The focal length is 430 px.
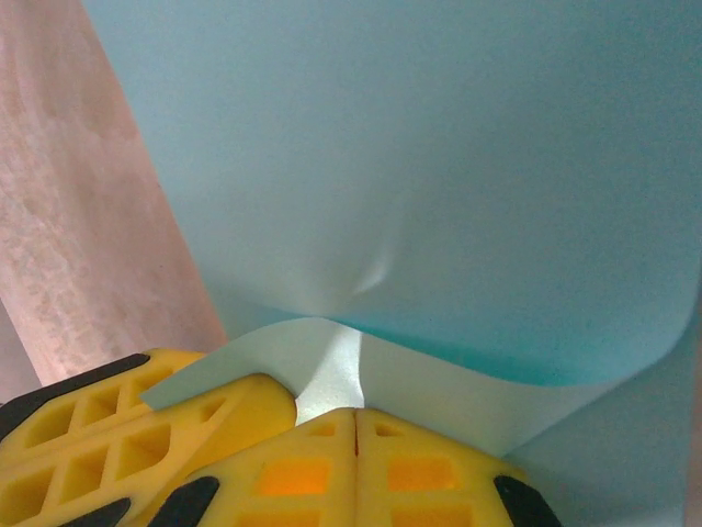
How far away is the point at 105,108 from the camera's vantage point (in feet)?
0.398

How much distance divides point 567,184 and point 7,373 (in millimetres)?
628

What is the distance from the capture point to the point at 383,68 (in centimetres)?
6.0

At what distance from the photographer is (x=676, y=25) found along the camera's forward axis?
3.9cm

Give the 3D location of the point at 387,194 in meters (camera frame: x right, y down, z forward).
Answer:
(0.006, -0.011, 0.066)

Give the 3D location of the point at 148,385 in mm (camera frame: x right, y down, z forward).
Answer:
(-51, 29, 107)

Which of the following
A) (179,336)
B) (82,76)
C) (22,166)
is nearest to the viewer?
(82,76)

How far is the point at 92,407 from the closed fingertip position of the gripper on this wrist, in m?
0.063

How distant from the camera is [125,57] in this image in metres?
0.104

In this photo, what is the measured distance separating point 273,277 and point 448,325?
43mm

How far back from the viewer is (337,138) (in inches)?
2.72

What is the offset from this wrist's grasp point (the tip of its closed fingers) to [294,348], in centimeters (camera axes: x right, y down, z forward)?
(-1.3, -1.8, 0.1)

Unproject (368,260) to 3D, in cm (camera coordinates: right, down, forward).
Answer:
(0.3, -0.1, 7.4)

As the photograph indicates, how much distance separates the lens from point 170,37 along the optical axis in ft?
0.293

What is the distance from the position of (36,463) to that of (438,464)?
0.082 meters

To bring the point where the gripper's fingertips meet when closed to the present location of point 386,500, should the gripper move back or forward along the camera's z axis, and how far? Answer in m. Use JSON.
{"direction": "back", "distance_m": 0.035}

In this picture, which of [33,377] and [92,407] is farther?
[33,377]

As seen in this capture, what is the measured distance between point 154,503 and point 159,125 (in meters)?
0.082

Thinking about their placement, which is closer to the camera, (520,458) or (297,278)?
(520,458)

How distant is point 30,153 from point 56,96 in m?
0.061

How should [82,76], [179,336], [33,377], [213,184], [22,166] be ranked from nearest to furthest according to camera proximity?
[213,184]
[82,76]
[179,336]
[22,166]
[33,377]

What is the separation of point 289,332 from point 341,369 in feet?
0.047

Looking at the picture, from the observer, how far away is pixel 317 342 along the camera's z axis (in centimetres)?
9.0

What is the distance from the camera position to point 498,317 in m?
0.061

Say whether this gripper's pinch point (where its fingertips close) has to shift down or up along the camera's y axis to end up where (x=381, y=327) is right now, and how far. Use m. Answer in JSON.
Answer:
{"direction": "up", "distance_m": 0.025}

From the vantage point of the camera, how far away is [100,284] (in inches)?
7.38

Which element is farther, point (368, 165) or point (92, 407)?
point (92, 407)
